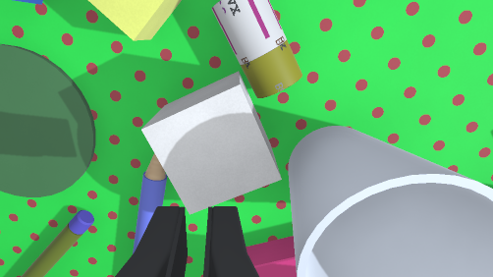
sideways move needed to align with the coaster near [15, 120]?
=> 115 millimeters left
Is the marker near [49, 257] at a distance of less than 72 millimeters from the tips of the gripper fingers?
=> no
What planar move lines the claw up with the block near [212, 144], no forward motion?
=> 5 millimeters right, then 24 millimeters up
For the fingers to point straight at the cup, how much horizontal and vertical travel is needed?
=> 96 millimeters right, then 26 millimeters down
